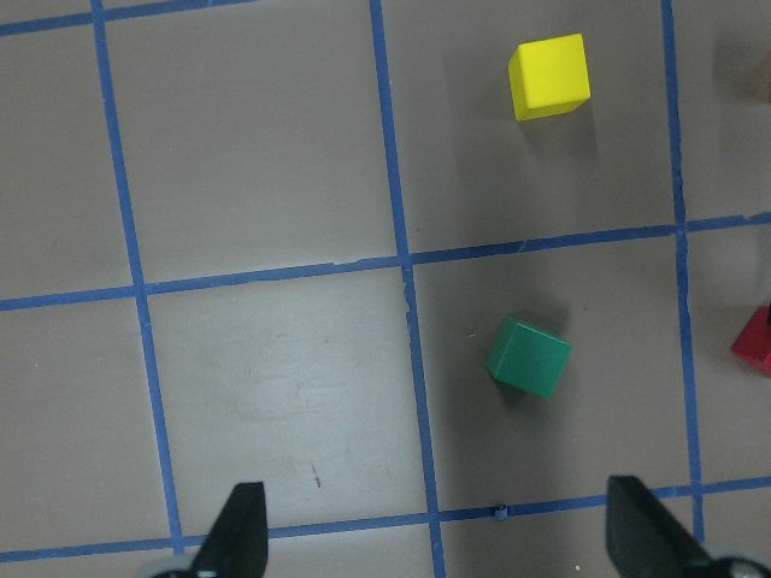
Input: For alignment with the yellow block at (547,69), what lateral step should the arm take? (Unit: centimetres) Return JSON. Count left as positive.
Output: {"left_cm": -10.9}
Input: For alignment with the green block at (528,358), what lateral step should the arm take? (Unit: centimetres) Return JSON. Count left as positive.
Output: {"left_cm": -9.9}
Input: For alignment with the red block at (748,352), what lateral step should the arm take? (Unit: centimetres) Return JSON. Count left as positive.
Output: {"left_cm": -29.5}
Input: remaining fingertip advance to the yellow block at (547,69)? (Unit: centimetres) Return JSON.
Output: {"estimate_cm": 29.9}
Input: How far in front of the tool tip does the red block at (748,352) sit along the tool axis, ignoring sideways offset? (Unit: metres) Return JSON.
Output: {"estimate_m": 0.320}
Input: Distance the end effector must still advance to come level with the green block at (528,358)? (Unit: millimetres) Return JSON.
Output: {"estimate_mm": 294}
